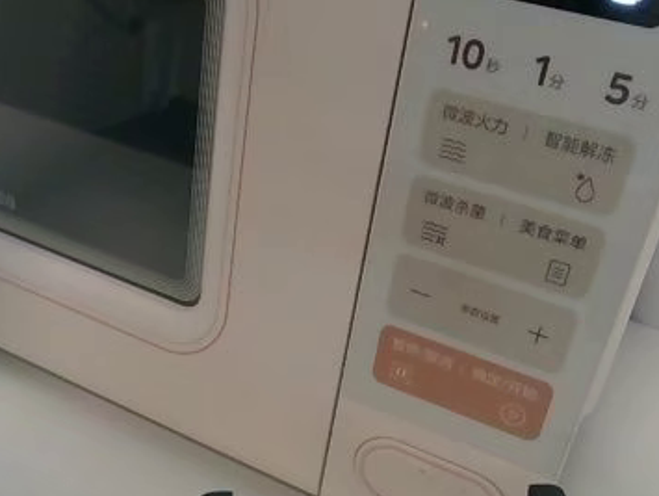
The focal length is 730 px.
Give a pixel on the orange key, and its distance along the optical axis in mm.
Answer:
[468, 392], 237 mm

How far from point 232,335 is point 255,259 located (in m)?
0.035

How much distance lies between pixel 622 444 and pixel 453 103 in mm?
247

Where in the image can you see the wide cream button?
(420,489)

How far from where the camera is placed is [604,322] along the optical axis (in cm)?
21.1

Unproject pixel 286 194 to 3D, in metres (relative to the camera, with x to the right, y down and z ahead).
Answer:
(-0.014, -0.018, 0.246)

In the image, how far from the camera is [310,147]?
23.6 centimetres

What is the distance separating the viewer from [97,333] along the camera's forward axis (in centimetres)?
31.1

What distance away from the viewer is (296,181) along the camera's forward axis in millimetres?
243

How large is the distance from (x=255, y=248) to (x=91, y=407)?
136mm

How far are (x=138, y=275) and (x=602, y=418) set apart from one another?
25.9cm

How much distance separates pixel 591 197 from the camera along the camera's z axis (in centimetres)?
20.2

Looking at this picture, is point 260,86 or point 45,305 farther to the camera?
point 45,305

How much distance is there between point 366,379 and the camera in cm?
25.4

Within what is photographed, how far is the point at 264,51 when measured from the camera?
0.233 meters

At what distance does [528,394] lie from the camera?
22.9 cm

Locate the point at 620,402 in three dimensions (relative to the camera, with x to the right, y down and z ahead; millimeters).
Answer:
(167, 89, 410)

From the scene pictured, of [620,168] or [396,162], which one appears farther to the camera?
[396,162]
